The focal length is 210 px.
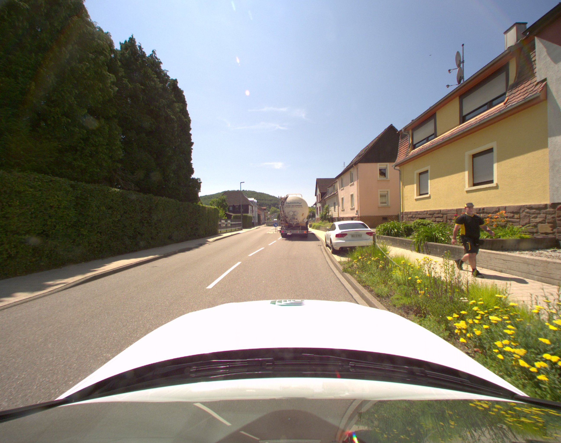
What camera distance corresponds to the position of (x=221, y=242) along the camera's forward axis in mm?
15597

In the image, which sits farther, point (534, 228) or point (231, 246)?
point (231, 246)

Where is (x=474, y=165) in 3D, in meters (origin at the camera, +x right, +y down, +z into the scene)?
(8.32, -2.35, 9.16)

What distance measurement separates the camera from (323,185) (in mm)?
46459

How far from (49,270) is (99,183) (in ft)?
16.7

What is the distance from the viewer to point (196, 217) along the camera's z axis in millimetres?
17101

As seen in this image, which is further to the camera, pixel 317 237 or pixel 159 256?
pixel 317 237

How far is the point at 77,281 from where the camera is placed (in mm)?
5241

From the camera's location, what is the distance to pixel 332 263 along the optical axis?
749 centimetres

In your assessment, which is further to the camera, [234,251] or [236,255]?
[234,251]

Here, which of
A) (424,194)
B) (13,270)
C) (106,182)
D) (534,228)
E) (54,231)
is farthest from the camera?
(424,194)

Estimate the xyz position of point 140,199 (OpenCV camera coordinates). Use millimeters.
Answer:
(-6949, -995, 10144)

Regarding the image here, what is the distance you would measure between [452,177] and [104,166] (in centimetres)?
1605

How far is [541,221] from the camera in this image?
6.65 meters

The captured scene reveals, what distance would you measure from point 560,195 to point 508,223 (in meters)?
1.43

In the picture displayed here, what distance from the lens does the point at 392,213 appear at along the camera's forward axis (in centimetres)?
2260

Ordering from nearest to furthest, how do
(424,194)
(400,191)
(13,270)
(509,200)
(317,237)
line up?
(13,270) → (509,200) → (424,194) → (400,191) → (317,237)

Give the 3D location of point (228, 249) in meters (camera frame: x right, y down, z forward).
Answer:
(-3.03, 1.57, 11.36)

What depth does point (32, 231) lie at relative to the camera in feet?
19.1

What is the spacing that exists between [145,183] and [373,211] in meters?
20.1

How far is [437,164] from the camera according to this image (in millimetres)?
11116

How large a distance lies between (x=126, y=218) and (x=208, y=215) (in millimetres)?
9677

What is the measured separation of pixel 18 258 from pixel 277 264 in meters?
7.14
